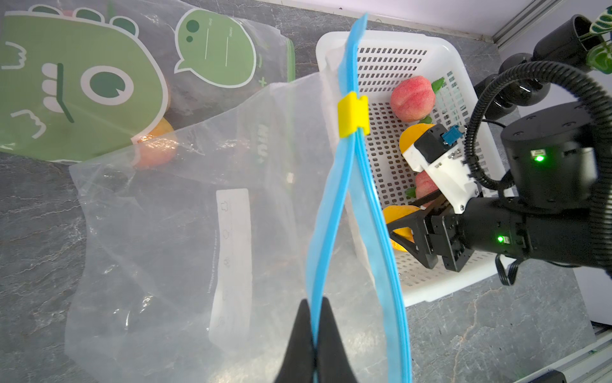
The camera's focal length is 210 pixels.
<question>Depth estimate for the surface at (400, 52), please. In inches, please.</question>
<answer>13.8 inches</answer>
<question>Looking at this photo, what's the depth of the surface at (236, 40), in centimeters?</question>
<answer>32.1 centimeters</answer>
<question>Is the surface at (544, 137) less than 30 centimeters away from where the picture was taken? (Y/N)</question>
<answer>Y</answer>
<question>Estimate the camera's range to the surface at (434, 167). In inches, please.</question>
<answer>9.1 inches</answer>
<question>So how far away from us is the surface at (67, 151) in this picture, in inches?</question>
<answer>9.2 inches</answer>
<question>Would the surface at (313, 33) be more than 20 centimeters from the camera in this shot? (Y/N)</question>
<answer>Y</answer>
